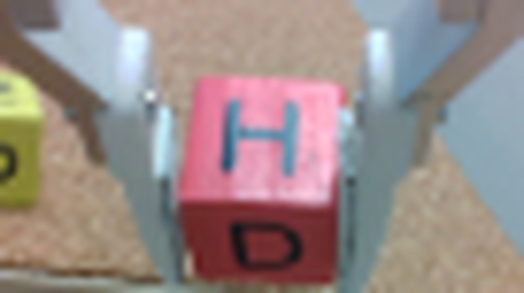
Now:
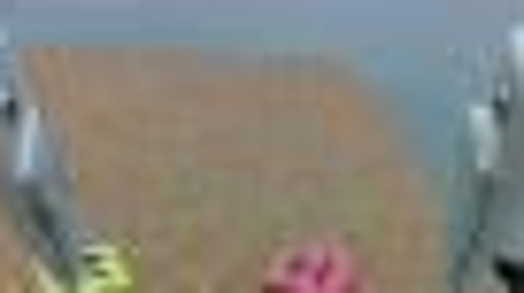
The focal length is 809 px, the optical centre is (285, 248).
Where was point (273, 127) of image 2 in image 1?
[255, 36]
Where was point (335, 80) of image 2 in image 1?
[331, 10]
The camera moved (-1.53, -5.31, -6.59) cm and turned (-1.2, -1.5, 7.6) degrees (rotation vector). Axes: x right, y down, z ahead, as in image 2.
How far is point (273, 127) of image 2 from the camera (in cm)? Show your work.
In image 1: (255, 36)
Lens distortion: small
With the camera's turn undone = (255, 36) rotated by (1.2, 1.5, -7.6) degrees = (247, 23)
Parallax in y = 23 − 127 = -104 px
Pixels from centre = 23 − 248 = -225 px
Depth = (focal length × move down − pixels from centre × move ahead) ÷ parallax = (809 × (-5.31) − (-225) × (-6.59)) ÷ (-104) = (-4295.79 − 1482.75) ÷ (-104) = -5778.54 ÷ (-104) = 55.6 cm
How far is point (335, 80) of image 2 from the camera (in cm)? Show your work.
In image 1: (331, 10)
Lens distortion: small
With the camera's turn undone = (331, 10) rotated by (1.2, 1.5, -7.6) degrees = (319, -14)
Parallax in y = -14 − 80 = -94 px
Pixels from centre = -14 − 248 = -262 px
Depth = (focal length × move down − pixels from centre × move ahead) ÷ parallax = (809 × (-5.31) − (-262) × (-6.59)) ÷ (-94) = (-4295.79 − 1726.58) ÷ (-94) = -6022.37 ÷ (-94) = 64.1 cm
